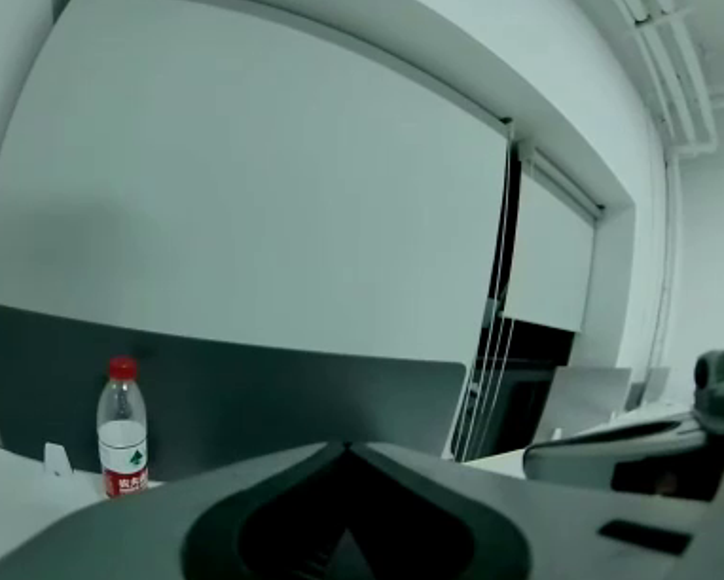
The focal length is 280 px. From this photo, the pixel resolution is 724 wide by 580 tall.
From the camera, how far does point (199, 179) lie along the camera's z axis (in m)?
0.48

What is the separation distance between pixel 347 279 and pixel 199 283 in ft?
1.01

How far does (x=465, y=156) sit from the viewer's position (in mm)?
749

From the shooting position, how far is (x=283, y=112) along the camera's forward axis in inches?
20.97

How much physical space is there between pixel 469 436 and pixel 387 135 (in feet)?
3.38

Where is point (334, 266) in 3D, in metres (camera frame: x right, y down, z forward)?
(-0.059, -0.051, 0.612)

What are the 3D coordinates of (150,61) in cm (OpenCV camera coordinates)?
(-41.7, -47.1, 40.3)

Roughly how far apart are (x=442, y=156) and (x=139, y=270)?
0.75 m

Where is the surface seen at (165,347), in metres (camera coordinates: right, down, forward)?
(-0.262, 0.077, 0.329)

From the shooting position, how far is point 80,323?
276 millimetres

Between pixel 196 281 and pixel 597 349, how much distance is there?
64.51 inches

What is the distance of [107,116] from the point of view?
15.08 inches

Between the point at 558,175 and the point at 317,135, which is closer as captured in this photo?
the point at 317,135

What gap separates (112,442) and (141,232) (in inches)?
14.57

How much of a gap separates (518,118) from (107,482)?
51.10 inches

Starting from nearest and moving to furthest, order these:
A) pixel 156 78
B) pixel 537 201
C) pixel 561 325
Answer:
pixel 156 78 → pixel 537 201 → pixel 561 325

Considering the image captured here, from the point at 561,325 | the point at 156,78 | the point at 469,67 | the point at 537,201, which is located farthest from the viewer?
the point at 561,325

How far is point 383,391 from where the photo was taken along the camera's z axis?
471 millimetres

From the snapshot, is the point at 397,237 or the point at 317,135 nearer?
the point at 317,135

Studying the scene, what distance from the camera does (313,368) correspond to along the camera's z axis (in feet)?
1.37

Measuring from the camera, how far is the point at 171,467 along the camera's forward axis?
342mm

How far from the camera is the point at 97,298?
0.41 meters

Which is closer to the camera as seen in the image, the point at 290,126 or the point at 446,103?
the point at 290,126
